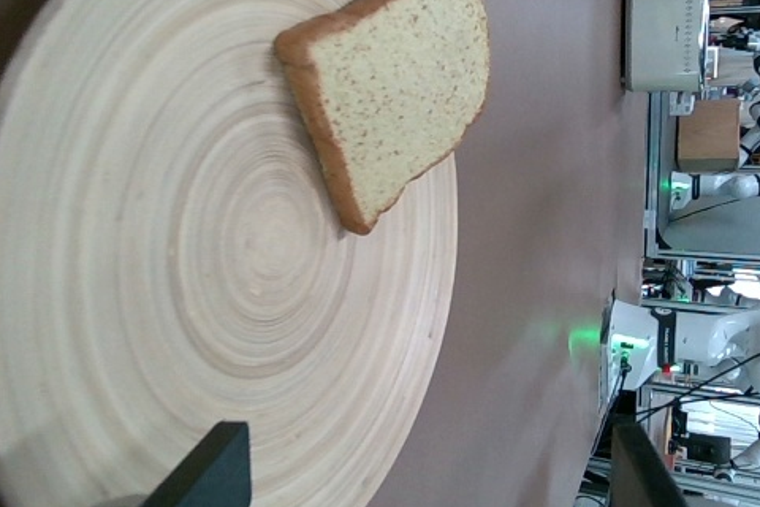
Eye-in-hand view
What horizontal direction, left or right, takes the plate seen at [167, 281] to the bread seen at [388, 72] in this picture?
Right
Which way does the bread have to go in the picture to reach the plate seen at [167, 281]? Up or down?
Down
